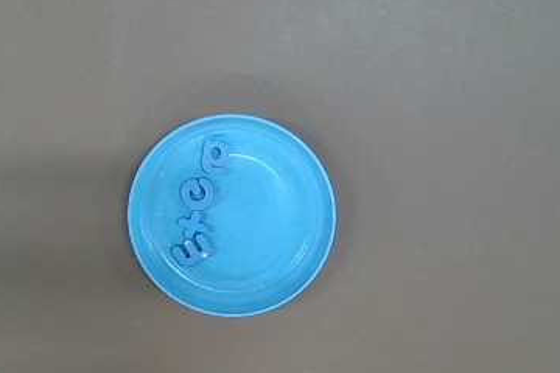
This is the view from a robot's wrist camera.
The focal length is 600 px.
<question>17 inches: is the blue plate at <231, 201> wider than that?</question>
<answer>Nope.</answer>
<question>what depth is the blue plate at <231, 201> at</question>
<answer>Approximately 23.2 inches.</answer>
